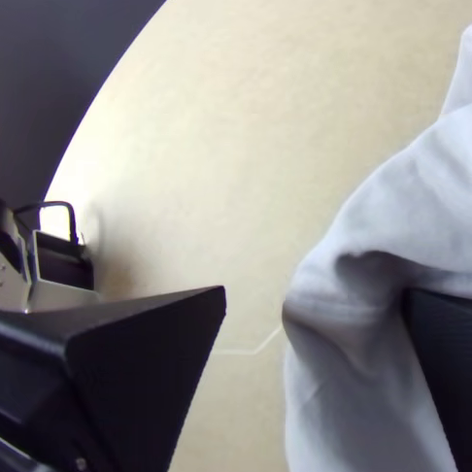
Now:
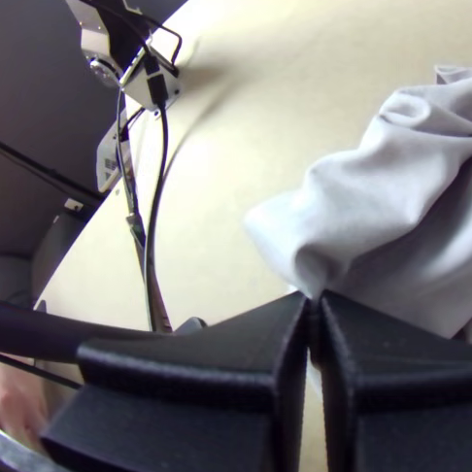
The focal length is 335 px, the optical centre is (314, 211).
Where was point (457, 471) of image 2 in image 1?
on the gripper
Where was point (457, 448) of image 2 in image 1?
on the gripper
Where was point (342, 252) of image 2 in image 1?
moved
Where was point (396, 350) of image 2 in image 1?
on the gripper
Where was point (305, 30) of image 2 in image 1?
[282, 214]
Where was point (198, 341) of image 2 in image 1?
on the gripper
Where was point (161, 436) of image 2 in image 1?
on the gripper
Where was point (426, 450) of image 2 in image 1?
on the gripper
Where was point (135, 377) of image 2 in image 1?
on the gripper
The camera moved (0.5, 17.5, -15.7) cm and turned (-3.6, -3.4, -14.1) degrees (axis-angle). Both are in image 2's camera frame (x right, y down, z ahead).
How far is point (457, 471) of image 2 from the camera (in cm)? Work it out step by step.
Same point in image 1: it moves with the camera, so can't triangulate
Estimated depth ≈ 2.7 cm
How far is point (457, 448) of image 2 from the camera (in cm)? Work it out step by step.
Same point in image 1: it moves with the camera, so can't triangulate
Estimated depth ≈ 3.0 cm
